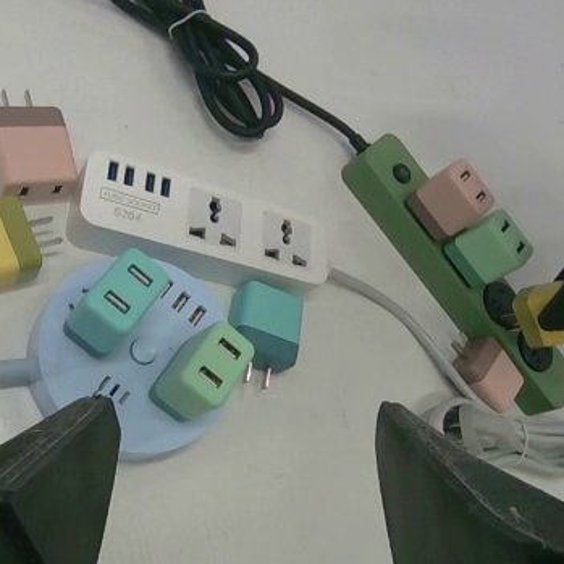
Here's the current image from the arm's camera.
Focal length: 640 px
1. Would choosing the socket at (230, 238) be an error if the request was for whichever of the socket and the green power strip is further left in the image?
no
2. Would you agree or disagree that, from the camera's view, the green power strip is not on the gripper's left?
agree
